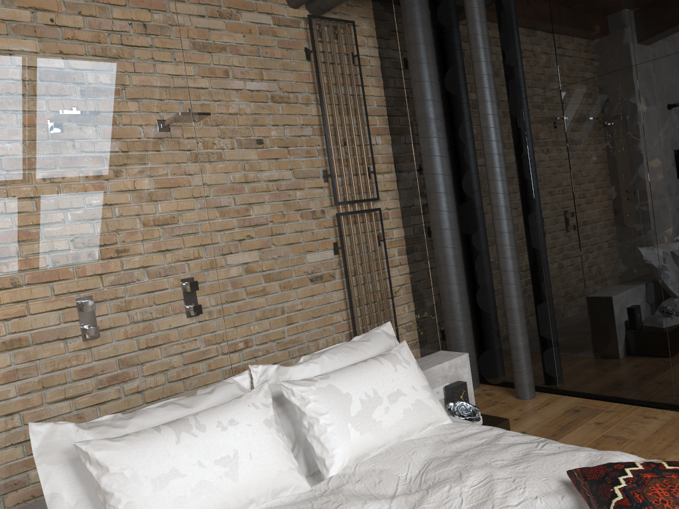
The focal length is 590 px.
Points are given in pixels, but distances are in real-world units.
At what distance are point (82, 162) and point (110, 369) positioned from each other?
2.72 ft

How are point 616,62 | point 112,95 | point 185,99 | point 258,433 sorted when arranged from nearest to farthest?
point 258,433
point 112,95
point 185,99
point 616,62

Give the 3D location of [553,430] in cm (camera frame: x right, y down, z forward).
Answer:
(123, 101, 337)

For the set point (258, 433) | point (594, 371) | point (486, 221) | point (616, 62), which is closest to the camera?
point (258, 433)

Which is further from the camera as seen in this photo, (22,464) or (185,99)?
(185,99)

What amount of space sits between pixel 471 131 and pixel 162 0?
7.98 feet

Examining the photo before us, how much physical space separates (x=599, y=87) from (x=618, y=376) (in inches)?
70.1

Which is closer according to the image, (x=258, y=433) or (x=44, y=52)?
(x=258, y=433)

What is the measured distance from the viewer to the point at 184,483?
1.88m

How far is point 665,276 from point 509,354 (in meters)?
1.26

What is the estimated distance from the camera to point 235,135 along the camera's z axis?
2.77 meters

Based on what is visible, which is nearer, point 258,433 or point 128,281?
point 258,433

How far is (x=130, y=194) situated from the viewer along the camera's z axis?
244cm

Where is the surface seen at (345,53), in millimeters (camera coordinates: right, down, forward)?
(31, -1105, 3228)

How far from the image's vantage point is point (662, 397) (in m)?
3.50

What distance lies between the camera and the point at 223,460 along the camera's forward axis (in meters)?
1.98

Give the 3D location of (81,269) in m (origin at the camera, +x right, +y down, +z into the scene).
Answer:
(-1.01, 0.06, 2.30)

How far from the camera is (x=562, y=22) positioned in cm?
364

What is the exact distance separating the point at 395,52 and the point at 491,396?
240 cm

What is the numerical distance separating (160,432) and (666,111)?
3.07m

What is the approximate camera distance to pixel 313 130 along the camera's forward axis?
3.06 m

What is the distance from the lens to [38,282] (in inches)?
86.7

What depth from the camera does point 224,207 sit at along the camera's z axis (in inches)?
107
